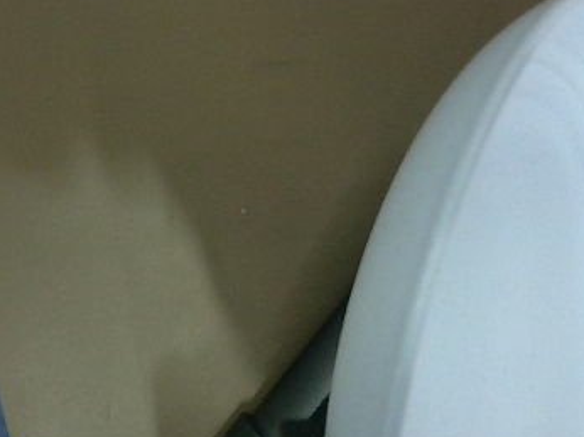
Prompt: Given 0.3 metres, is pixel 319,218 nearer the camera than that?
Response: Yes

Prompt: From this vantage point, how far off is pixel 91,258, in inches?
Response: 8.3 inches

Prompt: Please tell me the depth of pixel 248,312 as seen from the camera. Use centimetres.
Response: 23.4 centimetres

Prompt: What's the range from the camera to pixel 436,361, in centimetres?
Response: 20.1 centimetres

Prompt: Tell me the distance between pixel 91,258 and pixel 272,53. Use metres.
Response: 0.074 metres

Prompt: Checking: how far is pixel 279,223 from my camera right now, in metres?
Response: 0.228 metres

